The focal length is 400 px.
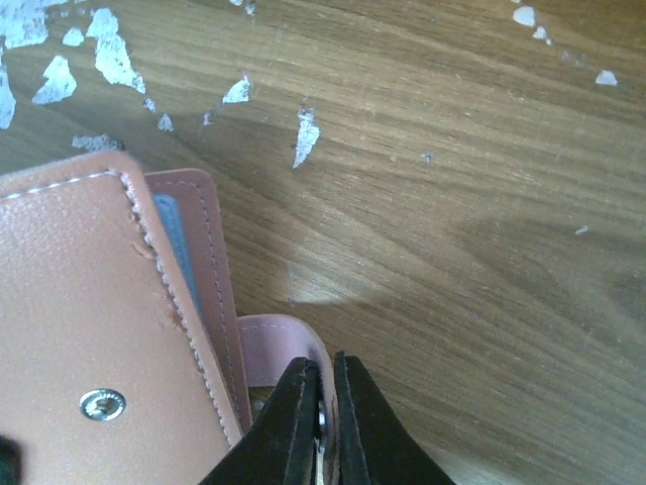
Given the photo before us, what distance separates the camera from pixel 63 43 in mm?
126

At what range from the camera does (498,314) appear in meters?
0.097

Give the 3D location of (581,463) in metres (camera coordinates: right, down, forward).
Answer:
(0.061, 0.052, 0.093)

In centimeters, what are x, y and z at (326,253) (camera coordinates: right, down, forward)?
(0.1, 0.2, 10.7)

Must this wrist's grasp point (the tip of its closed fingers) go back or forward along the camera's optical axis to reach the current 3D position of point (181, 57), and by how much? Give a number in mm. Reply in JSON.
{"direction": "forward", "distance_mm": 20}

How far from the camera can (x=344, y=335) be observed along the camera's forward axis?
0.107 metres

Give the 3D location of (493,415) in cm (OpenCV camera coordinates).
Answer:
(4.2, 4.3, 9.8)

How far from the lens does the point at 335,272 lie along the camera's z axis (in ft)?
0.350

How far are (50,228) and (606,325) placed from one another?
11.5cm

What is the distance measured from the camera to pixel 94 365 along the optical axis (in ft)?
0.246

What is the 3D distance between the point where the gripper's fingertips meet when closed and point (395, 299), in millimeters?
27

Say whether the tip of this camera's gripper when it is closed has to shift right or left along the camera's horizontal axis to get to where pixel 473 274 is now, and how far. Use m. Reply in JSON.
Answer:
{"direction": "right", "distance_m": 0.036}

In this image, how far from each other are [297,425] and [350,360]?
28mm

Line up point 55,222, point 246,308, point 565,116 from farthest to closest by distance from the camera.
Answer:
point 246,308 > point 565,116 > point 55,222

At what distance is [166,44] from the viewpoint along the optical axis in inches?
4.59

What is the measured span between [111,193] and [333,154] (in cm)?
5.7

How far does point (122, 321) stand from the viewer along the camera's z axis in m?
0.073

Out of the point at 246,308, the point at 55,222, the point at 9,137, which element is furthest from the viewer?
the point at 9,137

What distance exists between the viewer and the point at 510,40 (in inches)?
3.67

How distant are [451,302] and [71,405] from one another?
0.087m

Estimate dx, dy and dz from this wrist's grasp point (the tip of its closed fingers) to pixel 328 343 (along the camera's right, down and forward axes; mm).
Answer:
(1, -6, 12)

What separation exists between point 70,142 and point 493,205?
13.0cm

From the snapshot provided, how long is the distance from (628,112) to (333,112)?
0.068m

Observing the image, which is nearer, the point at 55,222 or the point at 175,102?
the point at 55,222

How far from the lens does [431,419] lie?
10.2 cm

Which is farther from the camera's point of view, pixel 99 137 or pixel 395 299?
pixel 99 137

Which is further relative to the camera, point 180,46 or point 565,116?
point 180,46
